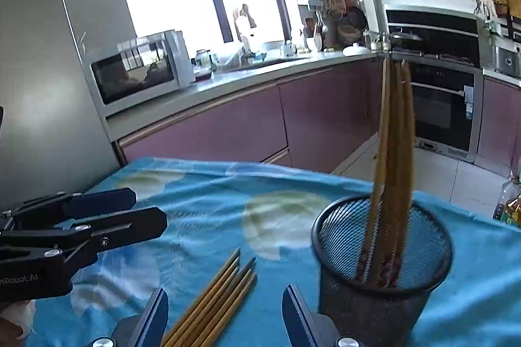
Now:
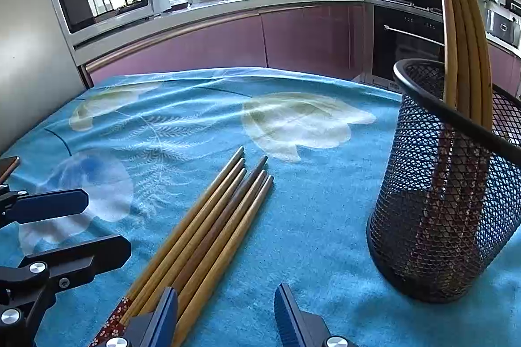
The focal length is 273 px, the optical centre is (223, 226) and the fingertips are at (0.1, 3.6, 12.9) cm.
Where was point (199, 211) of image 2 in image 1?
[204, 297]
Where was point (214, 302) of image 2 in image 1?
out of view
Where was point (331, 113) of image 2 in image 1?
[313, 212]
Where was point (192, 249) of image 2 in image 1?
[196, 324]
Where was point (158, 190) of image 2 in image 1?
[177, 279]
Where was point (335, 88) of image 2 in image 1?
[322, 185]
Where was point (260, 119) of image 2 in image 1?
[257, 221]
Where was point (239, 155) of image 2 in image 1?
[236, 254]
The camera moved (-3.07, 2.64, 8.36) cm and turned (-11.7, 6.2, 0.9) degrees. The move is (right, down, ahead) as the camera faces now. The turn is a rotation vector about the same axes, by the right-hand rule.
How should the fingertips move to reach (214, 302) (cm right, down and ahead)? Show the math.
In image 1: out of view, so can't triangulate
Depth by eye ≈ 13.8 cm
Right of the camera = (x − centre x) × depth ÷ focal length = (214 − 223) × 13.8 ÷ 273 = -0.5 cm
Down from the camera = (y − centre y) × depth ÷ focal length = (302 − 226) × 13.8 ÷ 273 = 3.8 cm
Offset = (right, down, depth) − fingertips = (-0.5, 3.8, 13.8) − (0.1, 3.6, 12.9) = (-0.6, 0.2, 0.9) cm
If I closed now, would that point be between the fingertips? maybe
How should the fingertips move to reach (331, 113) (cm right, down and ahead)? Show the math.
In image 1: (313, 212)
Lens distortion: too large to triangulate
Depth by eye ≈ 23.7 cm
Right of the camera ≈ 10.6 cm
Down from the camera ≈ -11.2 cm
Offset = (right, down, depth) − fingertips = (10.6, -11.2, 23.7) − (0.1, 3.6, 12.9) = (10.5, -14.8, 10.8) cm
If I closed now, would that point be between the fingertips? no
